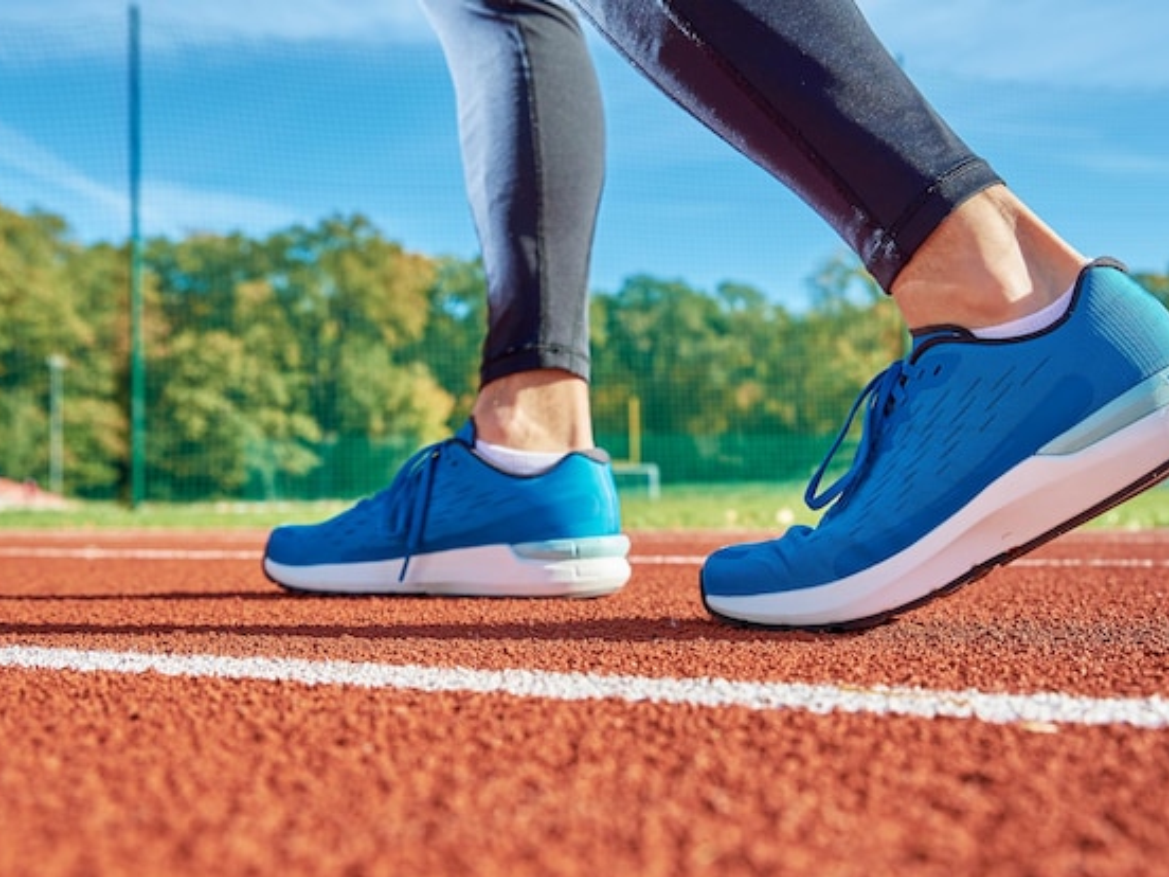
Query: What's your best estimate of how long the mesh shoe upper at (x=960, y=431) is? (Unit: centimeters)
Result: 26.7 centimetres
Query: How far from the camera would you say the mesh shoe upper at (x=960, y=431) is? (Unit: centimeters)
Result: 89.5 centimetres
